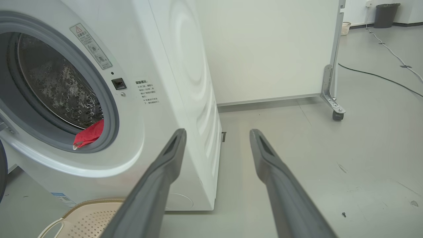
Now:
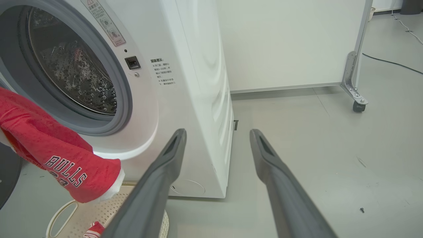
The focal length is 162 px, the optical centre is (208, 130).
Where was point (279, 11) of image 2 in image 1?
[259, 30]
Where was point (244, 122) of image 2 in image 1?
[231, 133]
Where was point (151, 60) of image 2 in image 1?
[136, 82]
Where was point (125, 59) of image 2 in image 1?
[112, 80]
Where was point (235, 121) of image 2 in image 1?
[223, 132]
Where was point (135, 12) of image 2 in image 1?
[120, 41]
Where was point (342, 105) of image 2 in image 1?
[323, 115]
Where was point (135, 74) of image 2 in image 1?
[121, 94]
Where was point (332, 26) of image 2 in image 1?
[308, 43]
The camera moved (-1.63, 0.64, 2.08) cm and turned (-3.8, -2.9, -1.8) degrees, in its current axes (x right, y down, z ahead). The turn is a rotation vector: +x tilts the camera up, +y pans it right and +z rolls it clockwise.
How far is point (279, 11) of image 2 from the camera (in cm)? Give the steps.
In image 1: (259, 30)
Lens distortion: small
Corrected for the turn = (259, 30) rotated by (3.8, 2.9, 1.8) degrees = (274, 14)
Shift in x = 274 - 279 = -5 px, too small to triangulate
Depth ≈ 68.8 cm
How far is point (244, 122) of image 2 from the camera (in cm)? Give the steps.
In image 1: (231, 133)
Lens distortion: small
Corrected for the turn = (231, 133) rotated by (3.8, 2.9, 1.8) degrees = (240, 123)
Shift in x = 240 - 244 = -4 px, too small to triangulate
Depth ≈ 86.7 cm
